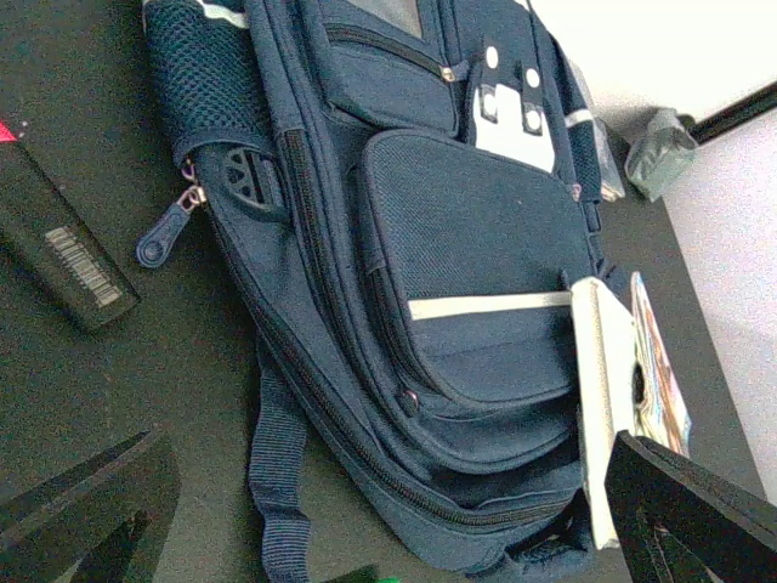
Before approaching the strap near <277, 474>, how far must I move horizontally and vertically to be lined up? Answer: Just 5.1 cm left and 8.8 cm down.
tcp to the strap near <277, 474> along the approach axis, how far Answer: The strap near <277, 474> is 8.0 cm ahead.
